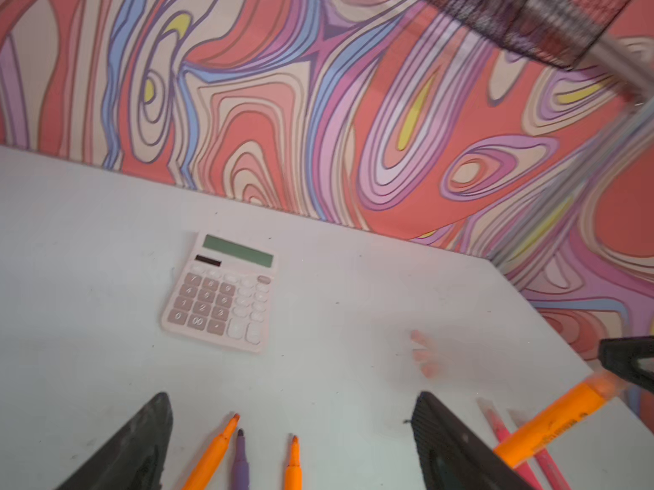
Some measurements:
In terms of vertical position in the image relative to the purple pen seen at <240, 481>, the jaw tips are further up.
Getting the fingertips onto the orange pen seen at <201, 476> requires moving 7 cm left, 16 cm down and 6 cm forward.
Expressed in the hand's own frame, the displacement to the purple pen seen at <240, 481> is 4 cm left, 17 cm down and 7 cm forward.
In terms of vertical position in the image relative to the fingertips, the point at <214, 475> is further down.
